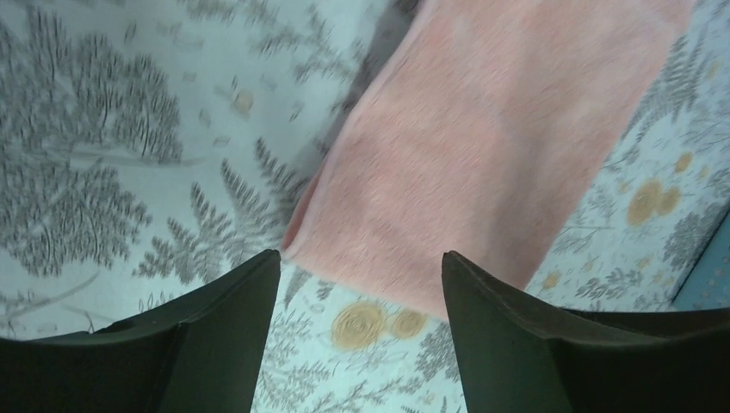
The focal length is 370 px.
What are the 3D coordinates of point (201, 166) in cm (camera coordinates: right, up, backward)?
(-7.8, 2.0, -17.4)

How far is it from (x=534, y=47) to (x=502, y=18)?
30mm

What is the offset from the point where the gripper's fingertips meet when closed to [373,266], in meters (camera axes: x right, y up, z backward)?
(0.006, -0.014, -0.073)

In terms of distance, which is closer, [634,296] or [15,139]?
[15,139]

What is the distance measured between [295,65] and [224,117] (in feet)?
0.136

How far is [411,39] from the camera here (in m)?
0.178

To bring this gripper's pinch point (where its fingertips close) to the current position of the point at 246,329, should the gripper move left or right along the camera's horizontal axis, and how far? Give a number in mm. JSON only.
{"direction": "left", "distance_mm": 33}

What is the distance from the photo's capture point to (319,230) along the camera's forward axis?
0.648ft

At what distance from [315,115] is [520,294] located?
132mm

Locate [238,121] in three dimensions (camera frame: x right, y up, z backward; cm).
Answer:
(-6.0, 4.2, -17.4)

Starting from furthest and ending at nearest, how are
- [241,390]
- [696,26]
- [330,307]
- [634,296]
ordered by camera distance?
[634,296] > [696,26] > [330,307] > [241,390]

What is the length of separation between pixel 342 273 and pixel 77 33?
16.2 cm

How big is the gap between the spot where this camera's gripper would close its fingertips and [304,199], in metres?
0.060

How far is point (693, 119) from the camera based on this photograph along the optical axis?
33.0cm

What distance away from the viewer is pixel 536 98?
0.221 m

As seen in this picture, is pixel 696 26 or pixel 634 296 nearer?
pixel 696 26

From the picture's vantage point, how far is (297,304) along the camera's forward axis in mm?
223

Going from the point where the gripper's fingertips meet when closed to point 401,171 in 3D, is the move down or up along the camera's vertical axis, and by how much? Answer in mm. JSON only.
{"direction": "up", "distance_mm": 40}

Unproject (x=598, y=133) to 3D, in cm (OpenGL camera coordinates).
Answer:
(15.8, 5.2, -25.0)

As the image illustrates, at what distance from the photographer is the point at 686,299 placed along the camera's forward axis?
1.440 ft

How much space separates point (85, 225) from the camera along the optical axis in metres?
0.163

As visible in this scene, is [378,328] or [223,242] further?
[378,328]

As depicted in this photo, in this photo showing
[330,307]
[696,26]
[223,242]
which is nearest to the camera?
[223,242]

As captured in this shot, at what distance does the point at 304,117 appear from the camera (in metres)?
0.186

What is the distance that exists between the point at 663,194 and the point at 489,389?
37.0 centimetres

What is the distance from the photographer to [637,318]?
20.9 cm

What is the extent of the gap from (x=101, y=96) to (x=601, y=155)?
0.962ft
